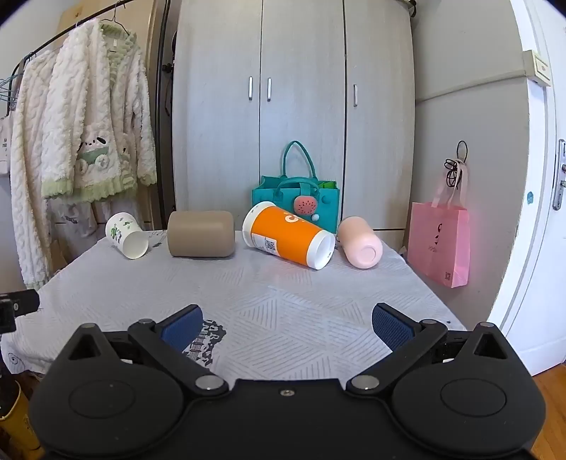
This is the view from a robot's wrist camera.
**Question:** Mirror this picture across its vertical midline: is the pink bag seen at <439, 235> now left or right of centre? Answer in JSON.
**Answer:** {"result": "left"}

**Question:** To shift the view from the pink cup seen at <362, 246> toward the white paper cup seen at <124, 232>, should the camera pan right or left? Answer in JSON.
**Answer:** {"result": "left"}

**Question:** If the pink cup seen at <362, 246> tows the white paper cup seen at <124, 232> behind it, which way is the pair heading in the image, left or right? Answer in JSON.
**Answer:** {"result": "right"}

